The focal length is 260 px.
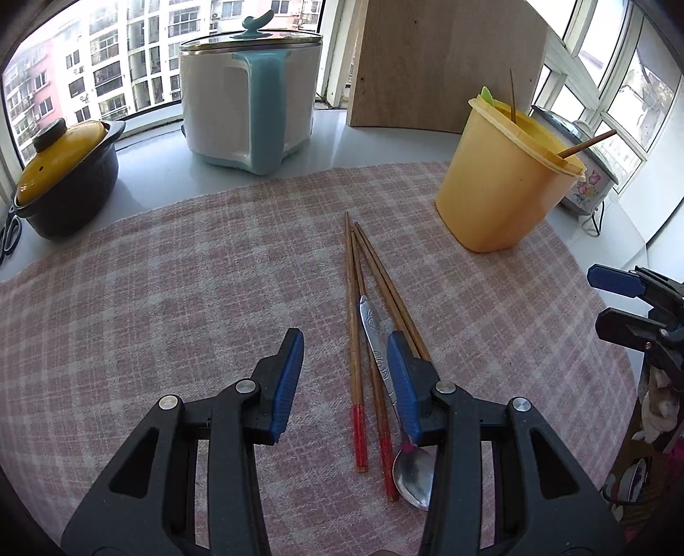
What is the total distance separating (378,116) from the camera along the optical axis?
384 mm

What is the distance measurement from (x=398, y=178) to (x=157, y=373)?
1.047 feet

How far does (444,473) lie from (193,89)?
321 mm

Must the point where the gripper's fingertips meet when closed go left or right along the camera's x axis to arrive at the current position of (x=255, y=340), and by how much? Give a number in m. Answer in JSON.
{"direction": "left", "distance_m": 0.060}

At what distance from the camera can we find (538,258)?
0.936 feet

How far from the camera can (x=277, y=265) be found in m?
0.21

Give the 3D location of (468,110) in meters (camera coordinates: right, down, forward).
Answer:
(0.265, -0.337, 0.436)

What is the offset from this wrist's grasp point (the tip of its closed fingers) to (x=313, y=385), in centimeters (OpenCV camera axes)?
(-1.9, 4.1, 3.1)

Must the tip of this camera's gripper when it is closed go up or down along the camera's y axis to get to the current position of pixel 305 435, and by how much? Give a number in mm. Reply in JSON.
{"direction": "down", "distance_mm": 69}

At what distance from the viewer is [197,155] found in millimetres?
256

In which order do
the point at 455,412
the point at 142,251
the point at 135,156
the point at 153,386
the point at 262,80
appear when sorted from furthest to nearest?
the point at 135,156 → the point at 142,251 → the point at 262,80 → the point at 153,386 → the point at 455,412

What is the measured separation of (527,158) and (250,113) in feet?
0.74

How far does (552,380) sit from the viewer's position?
18.6 centimetres

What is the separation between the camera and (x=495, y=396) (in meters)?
0.17

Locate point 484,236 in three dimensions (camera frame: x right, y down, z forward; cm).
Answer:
(14.4, -3.4, 23.8)

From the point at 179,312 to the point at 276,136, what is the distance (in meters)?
0.17

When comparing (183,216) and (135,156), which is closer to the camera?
(183,216)

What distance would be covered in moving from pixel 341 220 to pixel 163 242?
17.0 centimetres

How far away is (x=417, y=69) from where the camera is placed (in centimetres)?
33.4

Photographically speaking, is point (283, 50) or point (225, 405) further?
point (283, 50)

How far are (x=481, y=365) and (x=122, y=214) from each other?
0.38 m

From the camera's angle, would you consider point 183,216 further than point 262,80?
Yes

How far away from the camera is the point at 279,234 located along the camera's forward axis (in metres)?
0.23

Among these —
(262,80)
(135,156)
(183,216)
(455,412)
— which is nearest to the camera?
(455,412)

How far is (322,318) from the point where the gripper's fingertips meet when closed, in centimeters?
6.1

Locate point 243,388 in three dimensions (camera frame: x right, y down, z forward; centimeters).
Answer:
(-3.2, 3.8, 7.4)

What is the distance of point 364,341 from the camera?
18.6 cm
